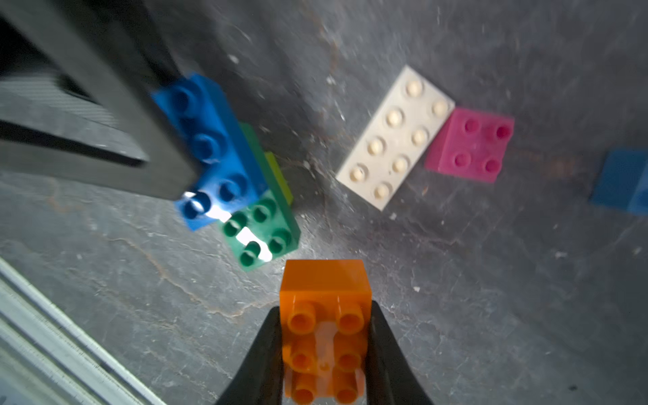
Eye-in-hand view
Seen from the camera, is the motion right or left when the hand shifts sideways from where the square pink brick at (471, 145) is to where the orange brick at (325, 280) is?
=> Left
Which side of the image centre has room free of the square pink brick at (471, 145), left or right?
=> Left
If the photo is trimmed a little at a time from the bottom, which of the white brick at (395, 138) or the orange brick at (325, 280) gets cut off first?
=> The orange brick
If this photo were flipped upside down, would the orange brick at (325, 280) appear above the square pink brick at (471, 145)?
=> Yes
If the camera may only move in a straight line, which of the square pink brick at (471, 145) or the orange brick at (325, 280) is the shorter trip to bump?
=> The orange brick
